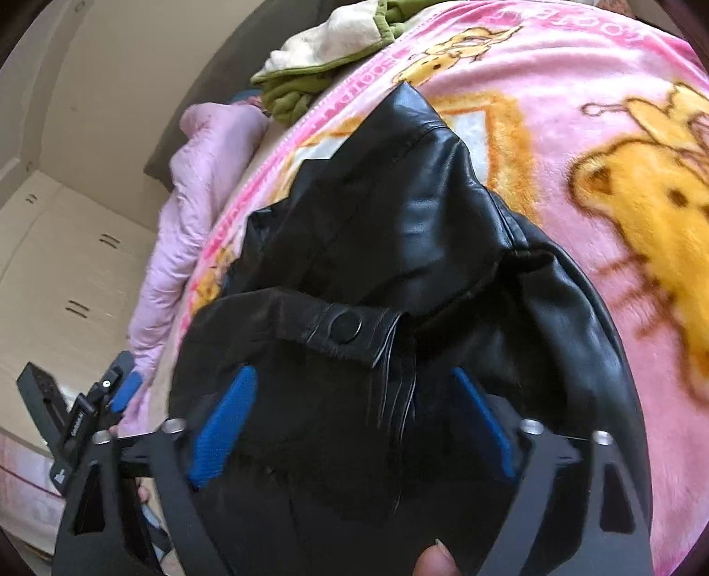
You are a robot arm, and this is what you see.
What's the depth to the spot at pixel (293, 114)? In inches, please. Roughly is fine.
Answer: approx. 29 inches
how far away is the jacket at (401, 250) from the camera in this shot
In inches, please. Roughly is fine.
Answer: approx. 6 inches
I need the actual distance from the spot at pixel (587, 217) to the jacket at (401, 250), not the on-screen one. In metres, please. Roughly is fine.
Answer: approx. 0.11 metres
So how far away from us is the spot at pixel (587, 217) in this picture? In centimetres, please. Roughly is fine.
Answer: approx. 11 centimetres
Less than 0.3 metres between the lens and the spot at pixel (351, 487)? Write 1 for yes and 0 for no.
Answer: 1
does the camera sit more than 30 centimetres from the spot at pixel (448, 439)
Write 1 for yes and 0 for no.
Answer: 0
